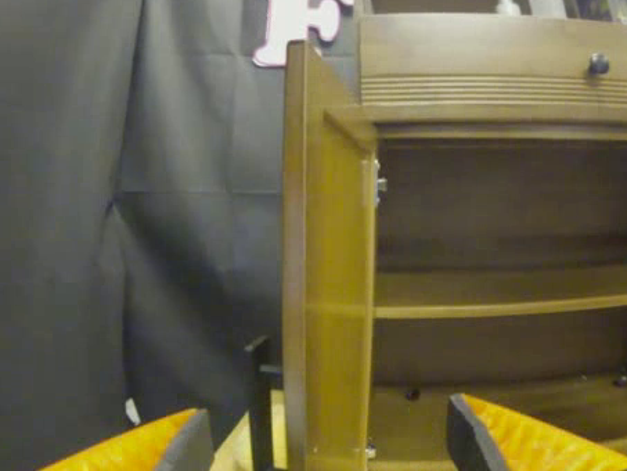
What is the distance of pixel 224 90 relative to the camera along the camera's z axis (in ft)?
3.21

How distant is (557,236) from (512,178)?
152 mm

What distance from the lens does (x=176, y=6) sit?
990 millimetres

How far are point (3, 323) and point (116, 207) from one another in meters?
0.42

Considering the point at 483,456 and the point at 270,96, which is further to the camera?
the point at 270,96

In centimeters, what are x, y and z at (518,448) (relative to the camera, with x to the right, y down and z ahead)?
(6.4, 7.9, 11.6)

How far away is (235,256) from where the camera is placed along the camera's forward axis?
3.179 feet

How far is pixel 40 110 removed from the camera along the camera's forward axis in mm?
803

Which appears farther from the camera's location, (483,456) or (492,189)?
(492,189)

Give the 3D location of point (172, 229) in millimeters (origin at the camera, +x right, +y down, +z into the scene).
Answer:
(-322, -11, 975)

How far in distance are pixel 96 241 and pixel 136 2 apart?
76.6 cm

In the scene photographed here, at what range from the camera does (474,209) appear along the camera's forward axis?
2.480 feet

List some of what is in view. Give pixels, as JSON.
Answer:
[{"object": "shoe cabinet", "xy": [543, 87]}]

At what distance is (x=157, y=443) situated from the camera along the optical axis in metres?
0.13

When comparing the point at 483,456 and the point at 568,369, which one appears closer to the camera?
the point at 483,456

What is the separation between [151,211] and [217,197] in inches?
6.50

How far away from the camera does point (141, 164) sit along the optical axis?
3.206ft

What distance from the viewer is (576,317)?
0.79 m
